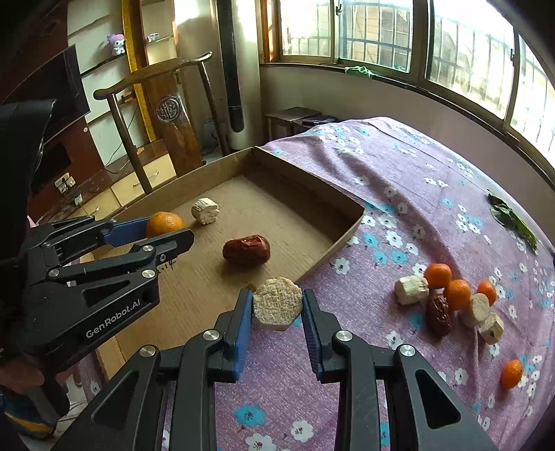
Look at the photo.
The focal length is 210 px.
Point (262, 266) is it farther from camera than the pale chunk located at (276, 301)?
Yes.

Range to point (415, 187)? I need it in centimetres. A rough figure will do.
31 cm.

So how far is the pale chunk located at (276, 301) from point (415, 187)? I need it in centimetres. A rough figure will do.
34 cm.

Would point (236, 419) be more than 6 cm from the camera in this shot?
Yes.

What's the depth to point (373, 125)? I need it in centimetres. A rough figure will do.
49 cm.

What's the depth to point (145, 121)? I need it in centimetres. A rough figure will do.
141 cm.

